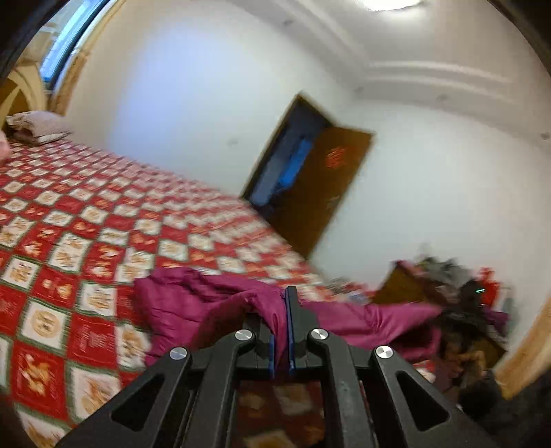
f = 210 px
When pixel 334,283 and pixel 342,132 are compared by distance to the camera, the closer is pixel 334,283.
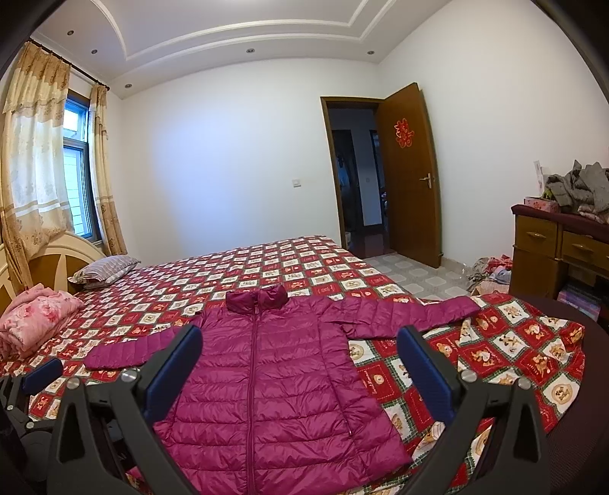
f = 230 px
When pixel 280,324 and pixel 236,350 are compared by distance to the camera, the closer is pixel 236,350.
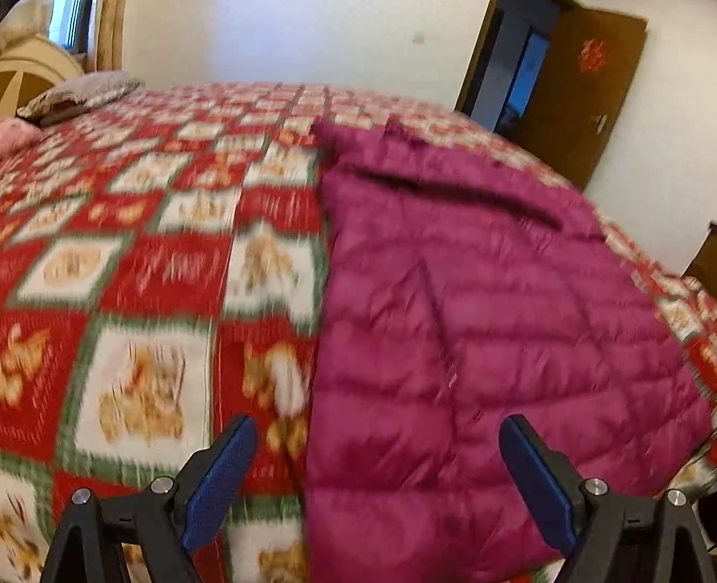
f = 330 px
When pixel 577,82 and pixel 254,407 are compared by distance to the camera, the closer is pixel 254,407.
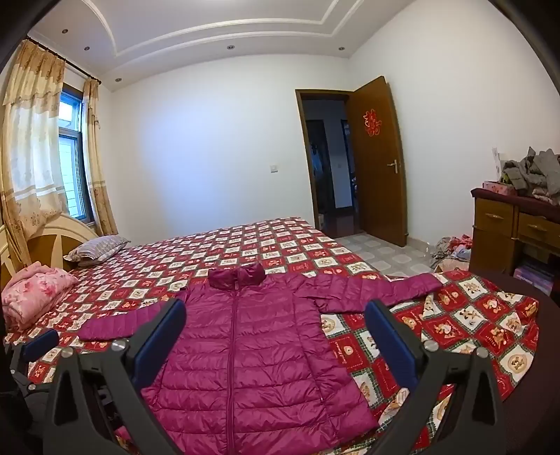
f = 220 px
When pixel 117,238 and pixel 366,188 are compared by distance to the camera, the closer is pixel 117,238.
